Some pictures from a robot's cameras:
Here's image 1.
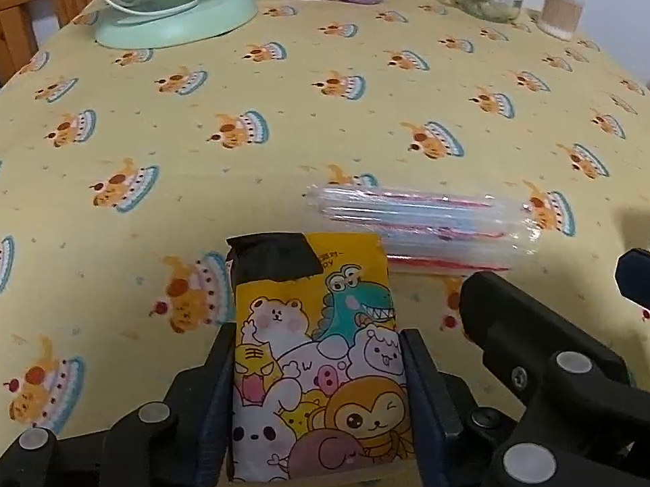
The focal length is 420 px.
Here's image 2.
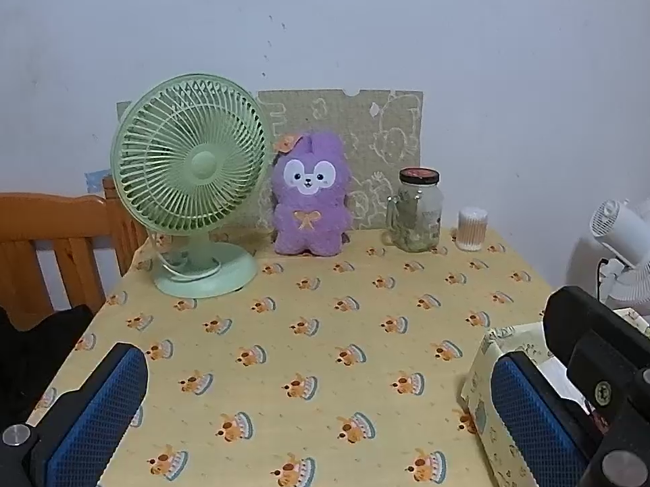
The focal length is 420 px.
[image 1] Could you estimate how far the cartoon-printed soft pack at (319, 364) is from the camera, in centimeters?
around 10.0 centimetres
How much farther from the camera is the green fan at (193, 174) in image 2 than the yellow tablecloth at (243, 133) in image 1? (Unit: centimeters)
25.6 centimetres
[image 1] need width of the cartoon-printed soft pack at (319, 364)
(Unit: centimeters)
around 4.2 centimetres
